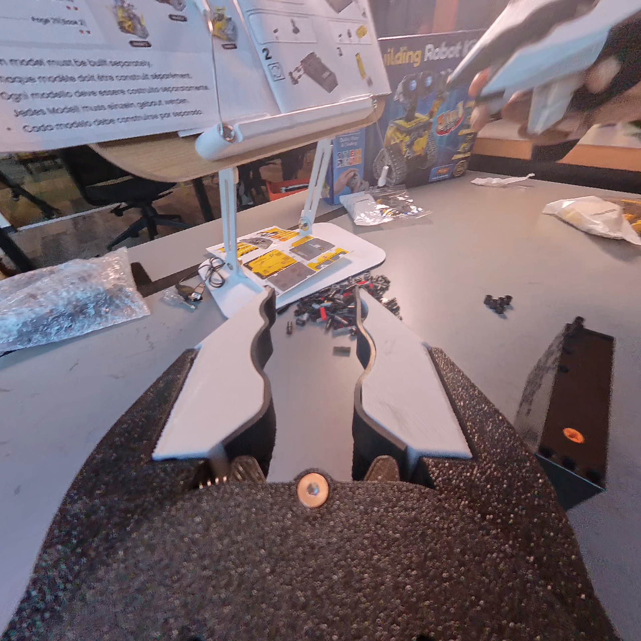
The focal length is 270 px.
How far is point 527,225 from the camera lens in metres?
0.399

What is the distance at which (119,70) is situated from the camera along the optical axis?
0.156 metres

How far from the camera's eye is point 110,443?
64 millimetres

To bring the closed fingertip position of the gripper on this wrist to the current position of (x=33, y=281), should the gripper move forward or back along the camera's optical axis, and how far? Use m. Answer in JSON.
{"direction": "forward", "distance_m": 0.151}

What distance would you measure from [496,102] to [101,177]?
2406mm

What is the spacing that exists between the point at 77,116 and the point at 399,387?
21.3 centimetres

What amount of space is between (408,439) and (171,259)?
44.6cm

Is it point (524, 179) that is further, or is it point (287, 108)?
point (524, 179)

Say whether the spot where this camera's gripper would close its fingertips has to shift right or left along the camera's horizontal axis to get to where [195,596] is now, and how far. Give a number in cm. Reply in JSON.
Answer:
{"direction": "left", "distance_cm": 1.9}

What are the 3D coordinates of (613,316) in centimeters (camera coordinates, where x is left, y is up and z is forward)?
(-27.5, 0.3, 25.2)

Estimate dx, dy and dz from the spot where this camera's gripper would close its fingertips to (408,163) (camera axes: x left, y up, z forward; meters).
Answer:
(-0.171, 0.292, 0.373)

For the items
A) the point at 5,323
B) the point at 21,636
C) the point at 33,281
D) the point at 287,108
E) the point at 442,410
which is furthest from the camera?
the point at 33,281

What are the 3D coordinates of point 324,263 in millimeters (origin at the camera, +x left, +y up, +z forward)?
(-4, 73, 345)

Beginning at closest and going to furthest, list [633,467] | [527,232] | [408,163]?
[633,467] < [527,232] < [408,163]

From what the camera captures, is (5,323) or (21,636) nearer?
(21,636)

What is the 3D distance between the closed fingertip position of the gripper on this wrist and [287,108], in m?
0.181

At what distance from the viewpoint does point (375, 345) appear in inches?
3.81

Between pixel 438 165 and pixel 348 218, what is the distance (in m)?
0.250

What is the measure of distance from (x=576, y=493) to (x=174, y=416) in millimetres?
166

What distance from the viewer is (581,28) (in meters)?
0.150

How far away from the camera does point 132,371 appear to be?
0.817 feet

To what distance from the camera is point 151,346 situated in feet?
0.893

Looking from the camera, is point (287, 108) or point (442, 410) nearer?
point (442, 410)

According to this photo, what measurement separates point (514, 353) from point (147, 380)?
322 millimetres

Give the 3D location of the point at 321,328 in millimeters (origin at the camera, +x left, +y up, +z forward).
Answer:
(-1, -8, 273)

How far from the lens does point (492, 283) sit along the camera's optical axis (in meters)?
0.303

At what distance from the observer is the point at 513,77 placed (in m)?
0.160
